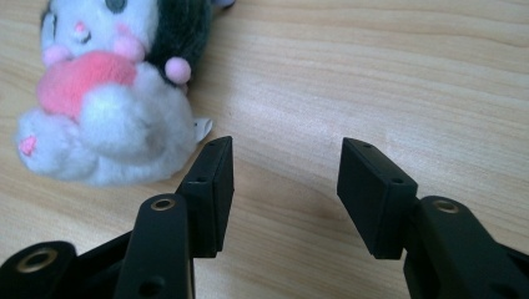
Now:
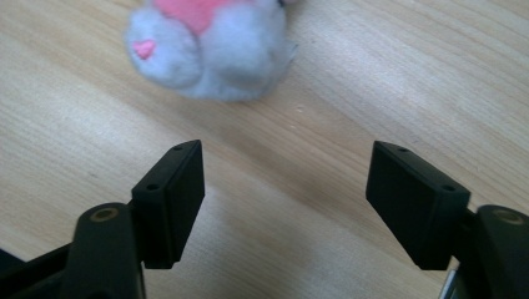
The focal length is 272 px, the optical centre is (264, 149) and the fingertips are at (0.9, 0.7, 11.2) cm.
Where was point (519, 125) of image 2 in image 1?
[457, 142]
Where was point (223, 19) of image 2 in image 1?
[90, 101]
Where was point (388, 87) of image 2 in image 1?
[313, 137]
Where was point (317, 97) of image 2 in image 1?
[244, 163]
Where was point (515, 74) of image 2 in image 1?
[430, 98]
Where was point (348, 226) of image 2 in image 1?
out of view
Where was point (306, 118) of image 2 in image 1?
[237, 187]
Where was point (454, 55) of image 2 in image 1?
[366, 95]
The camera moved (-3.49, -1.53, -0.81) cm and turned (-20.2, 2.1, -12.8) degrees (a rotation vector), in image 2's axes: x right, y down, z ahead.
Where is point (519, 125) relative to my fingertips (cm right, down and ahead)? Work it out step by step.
Match in image 1: (457, 142)
Lens distortion: small
Without the rotation = (457, 142) rotated by (20.2, -2.1, 12.8) degrees = (458, 88)
Shift in x = 458 - 519 = -61 px
Pixels from centre = 458 - 264 = 194 px
Depth = (focal length · move right - pixels from centre · move ahead) / shift = (272 · (-3.49) - 194 · (-0.81)) / (-61) = (-949.28 - (-157.14)) / (-61) = -792.14 / (-61) = 13.0 cm
Right of the camera = (x - centre x) · depth / focal length = (519 - 264) · 13.0 / 272 = 12.2 cm
Down from the camera = (y - centre y) · depth / focal length = (125 - 149) · 13.0 / 272 = -1.1 cm
From the fingertips = (right, down, depth) - fingertips = (12.2, -1.1, 13.0) - (0.9, 0.7, 11.2) = (11.3, -1.8, 1.8) cm
If I closed now, would that point be between the fingertips? no
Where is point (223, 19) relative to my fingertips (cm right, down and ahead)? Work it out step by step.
Match in image 1: (90, 101)
Lens distortion: small
Without the rotation = (90, 101) rotated by (20.2, -2.1, 12.8) degrees = (74, -61)
Shift in x = 74 - 223 = -149 px
Pixels from centre = 74 - 264 = -190 px
Depth = (focal length · move right - pixels from centre · move ahead) / shift = (272 · (-3.49) - (-190) · (-0.81)) / (-149) = (-949.28 - 153.9) / (-149) = -1103.18 / (-149) = 7.4 cm
Right of the camera = (x - centre x) · depth / focal length = (223 - 264) · 7.4 / 272 = -1.1 cm
Down from the camera = (y - centre y) · depth / focal length = (19 - 149) · 7.4 / 272 = -3.5 cm
From the fingertips = (right, down, depth) - fingertips = (-1.1, -3.5, 7.4) - (0.9, 0.7, 11.2) = (-2.0, -4.2, -3.8) cm
If I closed now, would that point be between the fingertips? no
